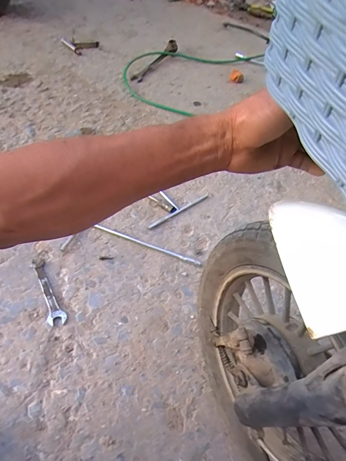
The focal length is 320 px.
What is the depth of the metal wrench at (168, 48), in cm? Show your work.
Edge pixels: (131, 81), (175, 40)
Actual span across the line of sight ≈ 22.0 cm
Span in the image = √((175 - 131)² + (81 - 40)²) = 60 px
Depth = focal length · actual span / span in the image = 320 · 22.0 / 60 = 117.3 cm
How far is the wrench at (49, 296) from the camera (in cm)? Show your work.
Edge pixels: (37, 258), (55, 325)
Actual span across the line of sight ≈ 14.1 cm
Span in the image = √((55 - 37)² + (325 - 258)²) = 69 px
Depth = focal length · actual span / span in the image = 320 · 14.1 / 69 = 65.4 cm
